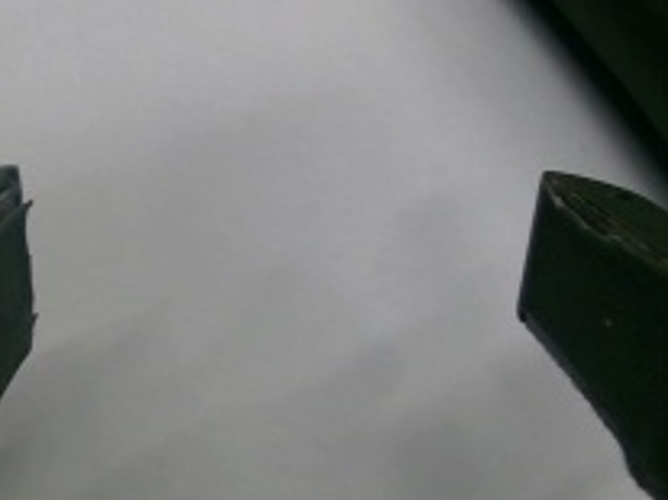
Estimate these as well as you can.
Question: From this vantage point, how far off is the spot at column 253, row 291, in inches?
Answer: 5.1 in.

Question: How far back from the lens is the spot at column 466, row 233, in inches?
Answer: 5.7 in.

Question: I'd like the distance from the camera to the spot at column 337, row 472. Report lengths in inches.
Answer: 4.6 in.

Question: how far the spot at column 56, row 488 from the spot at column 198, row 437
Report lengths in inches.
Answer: 0.9 in.

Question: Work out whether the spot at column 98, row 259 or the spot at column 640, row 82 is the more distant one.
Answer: The spot at column 640, row 82.

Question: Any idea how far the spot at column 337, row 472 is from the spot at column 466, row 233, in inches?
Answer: 2.2 in.

